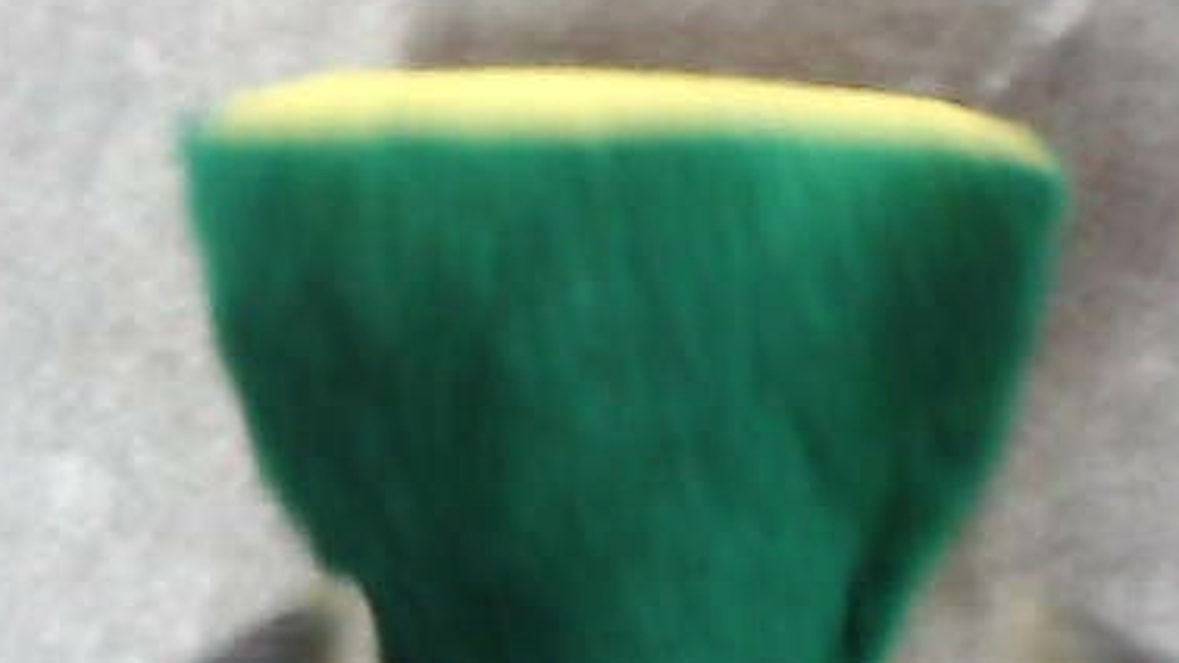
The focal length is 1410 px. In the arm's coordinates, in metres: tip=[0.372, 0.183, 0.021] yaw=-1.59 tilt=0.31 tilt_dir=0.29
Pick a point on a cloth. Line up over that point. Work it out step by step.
Cloth: at (627, 545)
Where the gripper would land: (683, 624)
Error right in the picture ≈ -0.002 m
Error up in the picture ≈ 0.013 m
Picture right, in the arm's axes = (cos(yaw), sin(yaw)) = (cos(-1.59), sin(-1.59)) = (-0.019, -1.000)
Picture up, in the arm's axes = (-sin(yaw), cos(yaw)) = (1.000, -0.019)
Move = error right × picture right + error up × picture up = -0.002 × (-0.019, -1.000) + 0.013 × (1.000, -0.019) = (0.013, 0.002) m
New position = tip + move = (0.372, 0.183) + (0.013, 0.002) = (0.385, 0.185) m
Length of the move = √(0.013² + 0.002²) = 0.013 m
Lined up before moving (within 0.02 m)? 0.013 < 0.02, so yes
